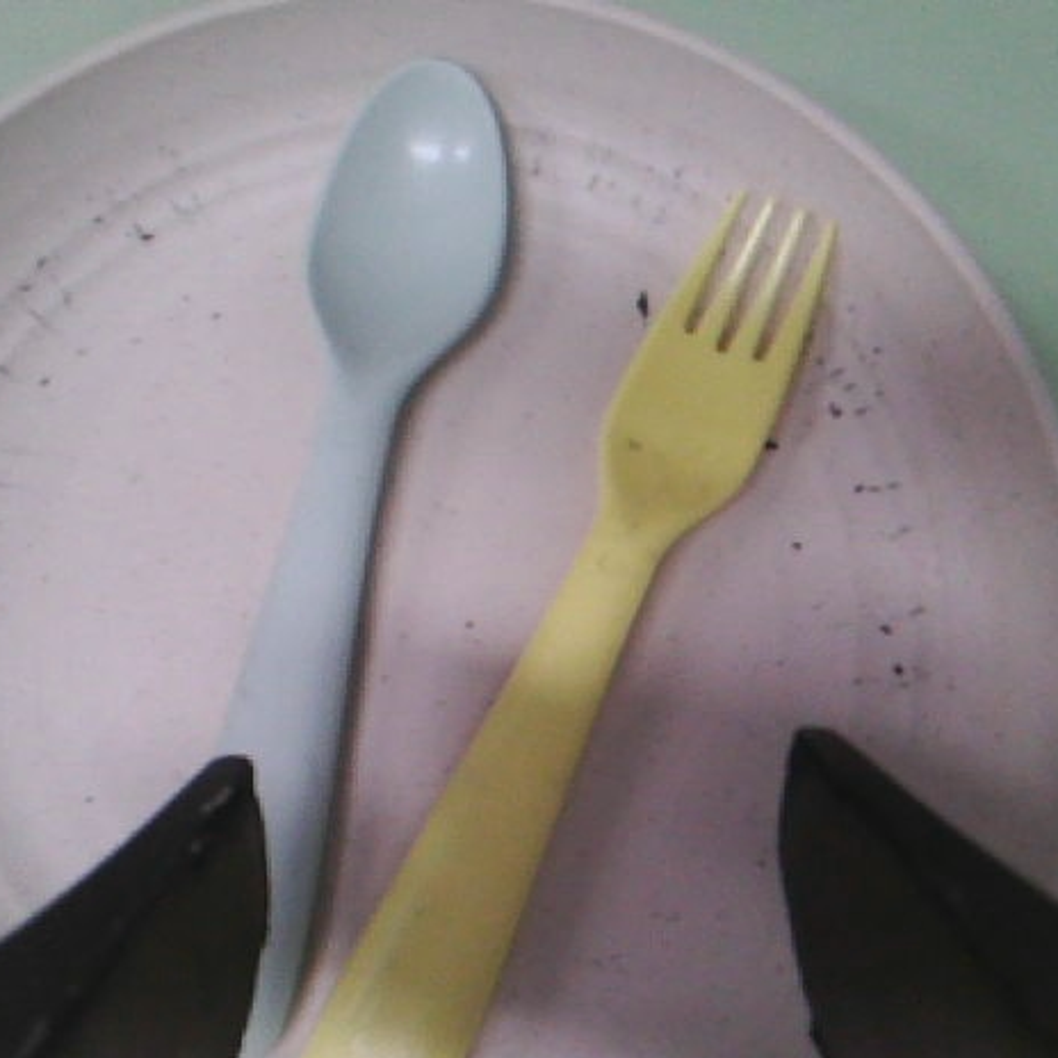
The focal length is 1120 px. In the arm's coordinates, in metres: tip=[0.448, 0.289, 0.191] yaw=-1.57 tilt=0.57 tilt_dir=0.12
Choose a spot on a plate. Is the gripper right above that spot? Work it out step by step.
Plate: at (55, 370)
Spot straight below the gripper: (566, 808)
Error right in the picture ≈ -0.083 m
Error up in the picture ≈ 0.072 m
Picture right, in the arm's axes = (cos(yaw), sin(yaw)) = (cos(-1.57), sin(-1.57)) = (0.001, -1.000)
Picture up, in the arm's axes = (-sin(yaw), cos(yaw)) = (1.000, 0.001)
Move = error right · picture right + error up · picture up = -0.083 · (0.001, -1.000) + 0.072 · (1.000, 0.001) = (0.072, 0.083) m
Goal = tip + move = (0.448, 0.289) + (0.072, 0.083) = (0.520, 0.372) m
Length of the move = √(0.072² + 0.083²) = 0.110 m
Lined up (within 0.02 m)? 0.110 ≥ 0.02, so no
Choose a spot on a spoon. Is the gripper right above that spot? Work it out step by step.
Spoon: at (407, 261)
Spot straight below the gripper: (566, 808)
Error right in the picture ≈ -0.023 m
Error up in the picture ≈ 0.086 m
Picture right, in the arm's axes = (cos(yaw), sin(yaw)) = (cos(-1.57), sin(-1.57)) = (0.001, -1.000)
Picture up, in the arm's axes = (-sin(yaw), cos(yaw)) = (1.000, 0.001)
Move = error right · picture right + error up · picture up = -0.023 · (0.001, -1.000) + 0.086 · (1.000, 0.001) = (0.086, 0.023) m
Goal = tip + move = (0.448, 0.289) + (0.086, 0.023) = (0.534, 0.312) m
Length of the move = √(0.086² + 0.023²) = 0.089 m
Lined up (within 0.02 m)? 0.089 ≥ 0.02, so no
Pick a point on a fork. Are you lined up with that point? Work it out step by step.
Fork: at (705, 386)
Spot straight below the gripper: (566, 808)
Error right in the picture ≈ 0.024 m
Error up in the picture ≈ 0.065 m
Picture right, in the arm's axes = (cos(yaw), sin(yaw)) = (cos(-1.57), sin(-1.57)) = (0.001, -1.000)
Picture up, in the arm's axes = (-sin(yaw), cos(yaw)) = (1.000, 0.001)
Move = error right · picture right + error up · picture up = 0.024 · (0.001, -1.000) + 0.065 · (1.000, 0.001) = (0.065, -0.024) m
Goal = tip + move = (0.448, 0.289) + (0.065, -0.024) = (0.513, 0.265) m
Length of the move = √(0.065² + (-0.024)²) = 0.069 m
Lined up (within 0.02 m)? 0.069 ≥ 0.02, so no
